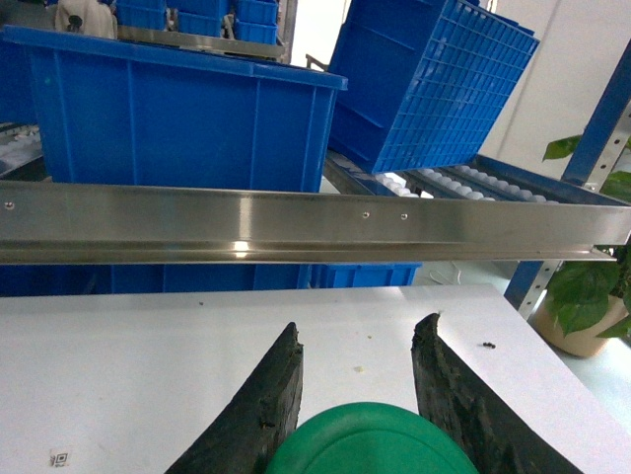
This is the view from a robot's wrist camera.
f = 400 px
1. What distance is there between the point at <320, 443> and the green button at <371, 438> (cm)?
around 0.9 cm
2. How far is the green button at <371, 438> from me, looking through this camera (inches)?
around 2.7 in
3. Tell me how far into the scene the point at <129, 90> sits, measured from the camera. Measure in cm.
around 41.7 cm
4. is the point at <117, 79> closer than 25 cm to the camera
no
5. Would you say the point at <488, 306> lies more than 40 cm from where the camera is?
yes
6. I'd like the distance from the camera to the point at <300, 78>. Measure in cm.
around 44.9 cm
